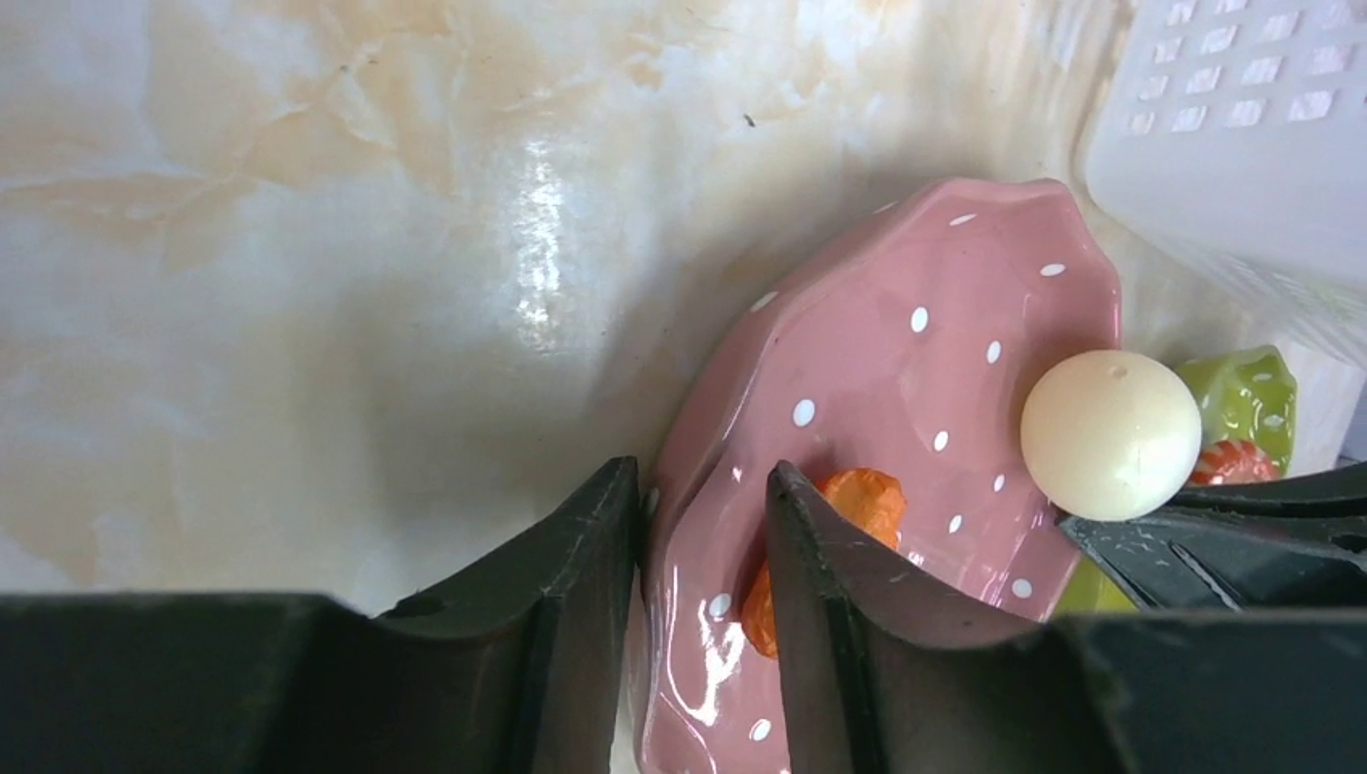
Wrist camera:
(1) To set a sponge in the same half of the image as the egg at pixel <1113, 415>, should the robot put it in the right or left half?
[A] left
[B] right
Solution: [B]
(2) Is the pixel column number of the egg at pixel <1113, 415> lower than that of the image's centre column?
[A] no
[B] yes
Solution: [A]
